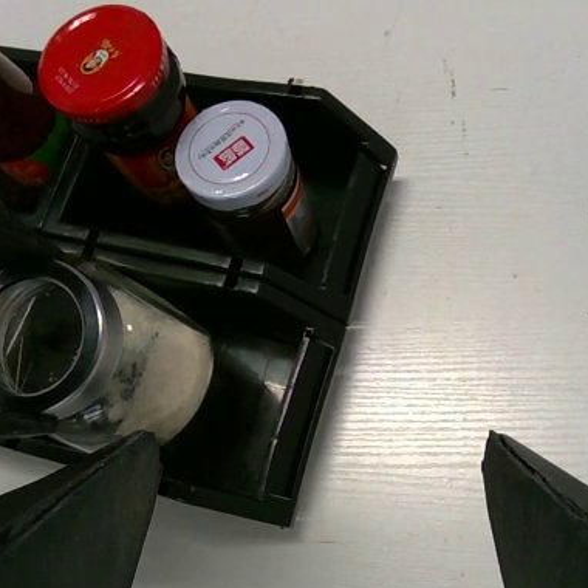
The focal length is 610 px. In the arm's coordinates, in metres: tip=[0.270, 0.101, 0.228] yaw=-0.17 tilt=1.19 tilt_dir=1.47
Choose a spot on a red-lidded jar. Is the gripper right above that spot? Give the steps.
Red-lidded jar: pixel (109, 70)
Going straight down, the gripper lands at: (397, 517)
Error right in the picture ≈ -0.124 m
Error up in the picture ≈ 0.204 m
Picture right, in the arm's axes = (cos(yaw), sin(yaw)) = (cos(-0.17), sin(-0.17)) = (0.986, -0.169)
Picture up, in the arm's axes = (-sin(yaw), cos(yaw)) = (0.169, 0.986)
Move = error right × picture right + error up × picture up = -0.124 × (0.986, -0.169) + 0.204 × (0.169, 0.986) = (-0.088, 0.222) m
New position = tip + move = (0.270, 0.101) + (-0.088, 0.222) = (0.182, 0.323) m
Distance to move = √((-0.088)² + 0.222²) = 0.239 m
Lined up (within 0.02 m)? 0.239 ≥ 0.02, so no
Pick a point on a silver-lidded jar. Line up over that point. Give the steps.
Silver-lidded jar: pixel (75, 344)
Going straight down, the gripper lands at: (397, 517)
Error right in the picture ≈ -0.130 m
Error up in the picture ≈ 0.065 m
Picture right, in the arm's axes = (cos(yaw), sin(yaw)) = (cos(-0.17), sin(-0.17)) = (0.986, -0.169)
Picture up, in the arm's axes = (-sin(yaw), cos(yaw)) = (0.169, 0.986)
Move = error right × picture right + error up × picture up = -0.130 × (0.986, -0.169) + 0.065 × (0.169, 0.986) = (-0.117, 0.086) m
New position = tip + move = (0.270, 0.101) + (-0.117, 0.086) = (0.153, 0.187) m
Distance to move = √((-0.117)² + 0.086²) = 0.145 m
Already lined up (within 0.02 m)? 0.145 ≥ 0.02, so no
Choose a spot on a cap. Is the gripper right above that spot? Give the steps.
Cap: pixel (232, 150)
Going straight down, the gripper lands at: (397, 517)
Error right in the picture ≈ -0.074 m
Error up in the picture ≈ 0.181 m
Picture right, in the arm's axes = (cos(yaw), sin(yaw)) = (cos(-0.17), sin(-0.17)) = (0.986, -0.169)
Picture up, in the arm's axes = (-sin(yaw), cos(yaw)) = (0.169, 0.986)
Move = error right × picture right + error up × picture up = -0.074 × (0.986, -0.169) + 0.181 × (0.169, 0.986) = (-0.042, 0.191) m
New position = tip + move = (0.270, 0.101) + (-0.042, 0.191) = (0.228, 0.292) m
Distance to move = √((-0.042)² + 0.191²) = 0.196 m
Lined up (within 0.02 m)? 0.196 ≥ 0.02, so no
